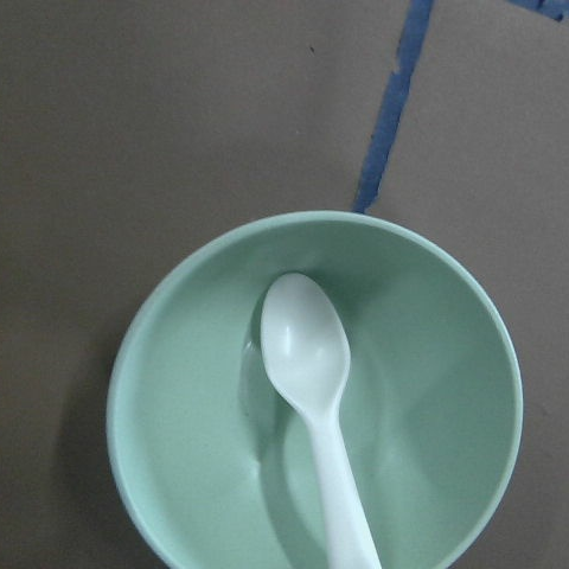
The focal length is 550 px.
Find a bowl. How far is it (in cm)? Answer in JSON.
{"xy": [209, 453], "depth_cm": 21.2}
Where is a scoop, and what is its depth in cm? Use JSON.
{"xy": [304, 343], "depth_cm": 21.7}
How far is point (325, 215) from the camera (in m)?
0.176
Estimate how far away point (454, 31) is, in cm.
22.6
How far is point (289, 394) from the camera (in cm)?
21.1
